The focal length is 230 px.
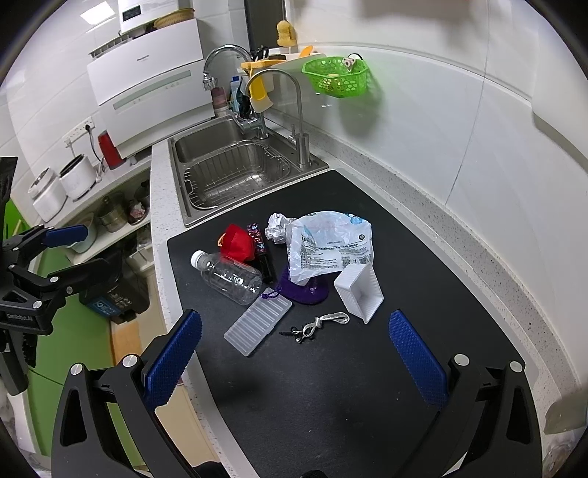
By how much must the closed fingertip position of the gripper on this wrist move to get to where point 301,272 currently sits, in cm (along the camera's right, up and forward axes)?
(0.7, 0.4, 18.7)

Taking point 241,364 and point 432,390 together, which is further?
point 241,364

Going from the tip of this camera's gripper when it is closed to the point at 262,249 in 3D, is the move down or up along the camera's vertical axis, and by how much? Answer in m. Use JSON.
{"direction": "up", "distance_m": 0.036}

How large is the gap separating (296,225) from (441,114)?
328 mm

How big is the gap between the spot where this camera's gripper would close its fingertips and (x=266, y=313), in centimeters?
21.1

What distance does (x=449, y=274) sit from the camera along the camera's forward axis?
13.68 inches

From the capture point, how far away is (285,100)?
2.295 ft

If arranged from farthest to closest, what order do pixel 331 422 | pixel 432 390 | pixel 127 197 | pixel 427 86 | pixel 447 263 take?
1. pixel 127 197
2. pixel 447 263
3. pixel 427 86
4. pixel 331 422
5. pixel 432 390

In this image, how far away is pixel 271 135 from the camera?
754 millimetres

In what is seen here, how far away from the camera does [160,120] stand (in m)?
0.806

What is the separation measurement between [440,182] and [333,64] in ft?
1.186

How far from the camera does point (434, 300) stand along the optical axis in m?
0.321

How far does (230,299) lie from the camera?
35.5 centimetres

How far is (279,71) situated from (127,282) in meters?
1.312

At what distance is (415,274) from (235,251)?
12.35 inches

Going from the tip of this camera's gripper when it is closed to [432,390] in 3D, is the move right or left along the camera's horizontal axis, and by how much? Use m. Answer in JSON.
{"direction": "right", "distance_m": 0.050}

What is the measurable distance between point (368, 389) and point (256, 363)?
16.0 cm

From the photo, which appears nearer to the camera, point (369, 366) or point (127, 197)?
point (369, 366)

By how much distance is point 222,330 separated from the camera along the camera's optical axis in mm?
321

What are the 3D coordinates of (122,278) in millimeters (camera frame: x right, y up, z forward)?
(-1005, -165, 1008)

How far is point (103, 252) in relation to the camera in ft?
3.635

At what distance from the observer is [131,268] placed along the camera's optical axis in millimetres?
1186

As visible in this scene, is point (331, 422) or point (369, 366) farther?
point (369, 366)

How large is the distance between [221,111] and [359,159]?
89.1 cm

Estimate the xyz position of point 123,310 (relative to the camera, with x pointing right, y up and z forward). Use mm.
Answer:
(-1142, -405, 1126)

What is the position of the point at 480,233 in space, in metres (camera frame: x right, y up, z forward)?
(0.340, 0.030, 0.314)

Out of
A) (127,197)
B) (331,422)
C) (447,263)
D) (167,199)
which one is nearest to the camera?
(331,422)
